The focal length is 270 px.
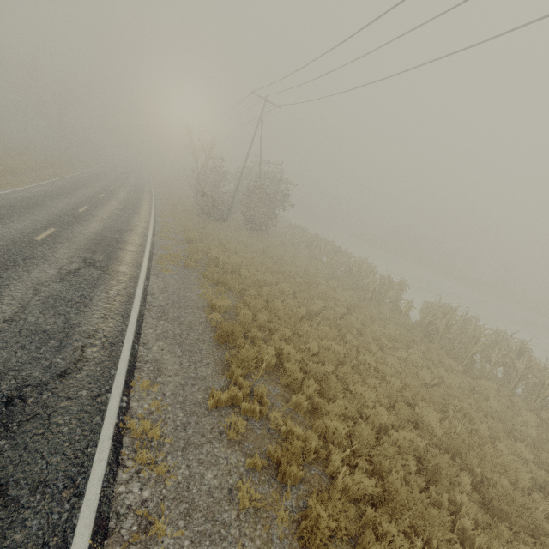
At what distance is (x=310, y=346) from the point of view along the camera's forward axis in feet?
27.9

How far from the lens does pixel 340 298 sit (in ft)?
47.2

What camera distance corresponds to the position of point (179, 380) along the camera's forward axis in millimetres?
6055

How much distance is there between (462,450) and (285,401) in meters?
4.10

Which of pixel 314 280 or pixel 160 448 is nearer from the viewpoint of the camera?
pixel 160 448

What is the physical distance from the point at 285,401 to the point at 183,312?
4334mm

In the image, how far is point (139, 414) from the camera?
486 centimetres

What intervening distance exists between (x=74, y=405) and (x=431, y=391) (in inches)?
370

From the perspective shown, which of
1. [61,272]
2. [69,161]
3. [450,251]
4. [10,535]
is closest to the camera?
[10,535]

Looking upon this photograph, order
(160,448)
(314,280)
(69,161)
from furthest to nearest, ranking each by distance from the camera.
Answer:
(69,161) → (314,280) → (160,448)

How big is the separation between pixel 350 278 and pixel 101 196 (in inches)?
764

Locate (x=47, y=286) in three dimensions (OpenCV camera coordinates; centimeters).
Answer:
(-612, 34, 740)

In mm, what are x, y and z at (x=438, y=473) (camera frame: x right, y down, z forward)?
(3352, 4052, 5602)

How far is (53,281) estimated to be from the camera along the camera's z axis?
7730 mm

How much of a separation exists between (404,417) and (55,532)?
6813 millimetres

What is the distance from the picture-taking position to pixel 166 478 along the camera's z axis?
13.6 feet

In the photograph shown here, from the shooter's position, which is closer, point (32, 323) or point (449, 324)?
point (32, 323)

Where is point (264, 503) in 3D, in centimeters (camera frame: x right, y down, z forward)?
(-15, 345, 413)

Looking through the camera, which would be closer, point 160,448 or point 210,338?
point 160,448

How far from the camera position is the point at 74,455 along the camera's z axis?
3.88m
